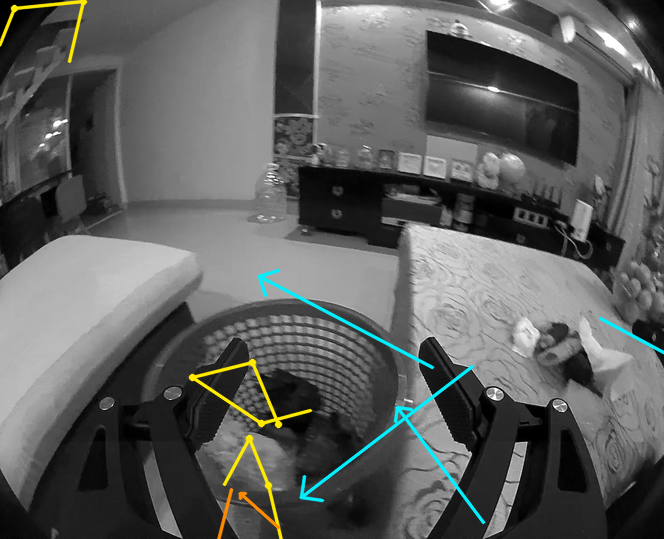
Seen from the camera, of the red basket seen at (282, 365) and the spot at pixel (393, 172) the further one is the spot at pixel (393, 172).
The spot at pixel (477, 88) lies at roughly 111 cm from the camera.
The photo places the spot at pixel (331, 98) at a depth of 152 cm.
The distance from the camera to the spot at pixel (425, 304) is 37 cm.
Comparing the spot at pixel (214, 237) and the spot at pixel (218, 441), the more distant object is the spot at pixel (214, 237).
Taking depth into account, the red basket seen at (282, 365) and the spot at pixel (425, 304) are 22 cm apart.
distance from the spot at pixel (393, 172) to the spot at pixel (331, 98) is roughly 80 cm
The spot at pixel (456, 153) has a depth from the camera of 147 cm.
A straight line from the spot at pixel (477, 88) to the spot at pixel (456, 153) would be 51 cm long.
